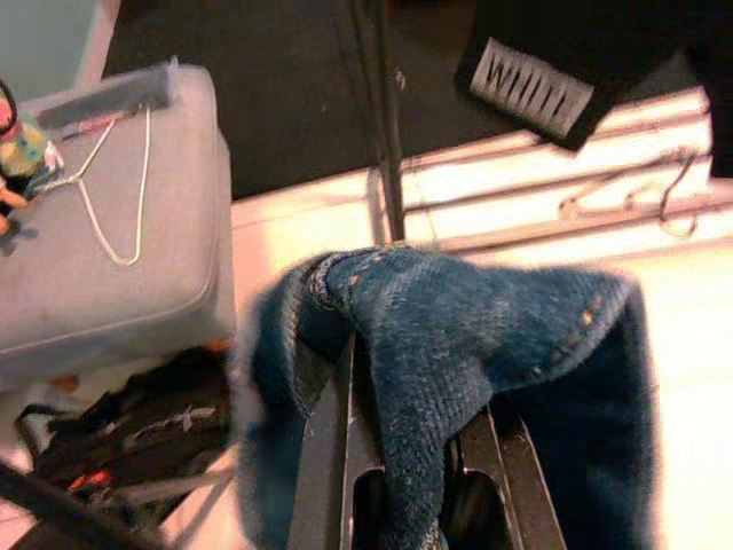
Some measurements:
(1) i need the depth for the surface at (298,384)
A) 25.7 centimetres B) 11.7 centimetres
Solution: B) 11.7 centimetres
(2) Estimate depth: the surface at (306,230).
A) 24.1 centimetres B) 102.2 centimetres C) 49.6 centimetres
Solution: B) 102.2 centimetres
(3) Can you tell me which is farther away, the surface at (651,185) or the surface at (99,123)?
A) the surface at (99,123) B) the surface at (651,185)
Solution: B) the surface at (651,185)
